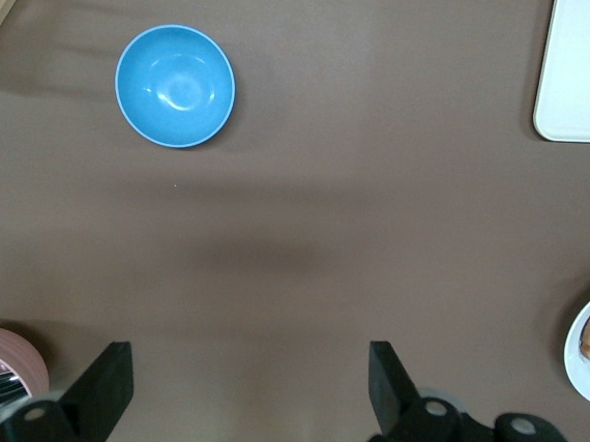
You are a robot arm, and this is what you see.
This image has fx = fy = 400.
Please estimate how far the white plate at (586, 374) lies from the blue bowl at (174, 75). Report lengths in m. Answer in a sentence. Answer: The real-world distance between the white plate at (586, 374) and the blue bowl at (174, 75) is approximately 0.726 m.
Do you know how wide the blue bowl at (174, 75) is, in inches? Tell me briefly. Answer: The width of the blue bowl at (174, 75) is 5.3 in.
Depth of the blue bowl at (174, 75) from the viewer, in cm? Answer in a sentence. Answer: In this image, the depth of the blue bowl at (174, 75) is roughly 48.9 cm.
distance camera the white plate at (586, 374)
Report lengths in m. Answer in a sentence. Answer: In this image, the depth of the white plate at (586, 374) is roughly 0.594 m.
